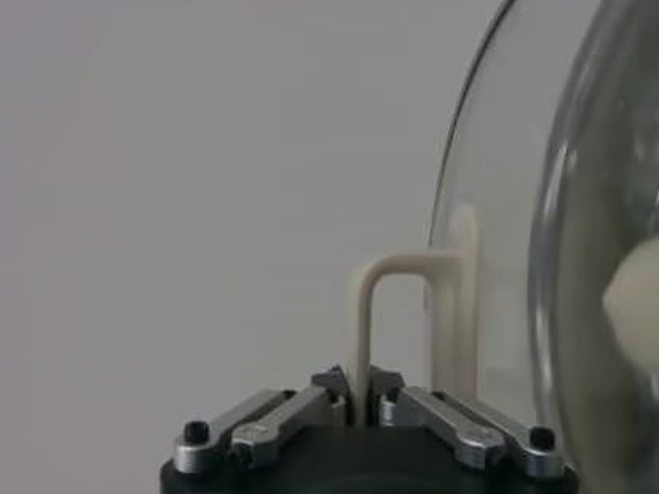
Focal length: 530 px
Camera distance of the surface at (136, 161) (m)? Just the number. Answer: 0.526
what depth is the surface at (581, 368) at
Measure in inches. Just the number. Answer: 11.4
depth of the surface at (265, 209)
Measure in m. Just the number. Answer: 0.522
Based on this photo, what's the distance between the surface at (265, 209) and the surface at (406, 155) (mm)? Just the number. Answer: 149
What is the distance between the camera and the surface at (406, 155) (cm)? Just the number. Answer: 52.4
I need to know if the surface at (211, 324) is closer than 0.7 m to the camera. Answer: yes
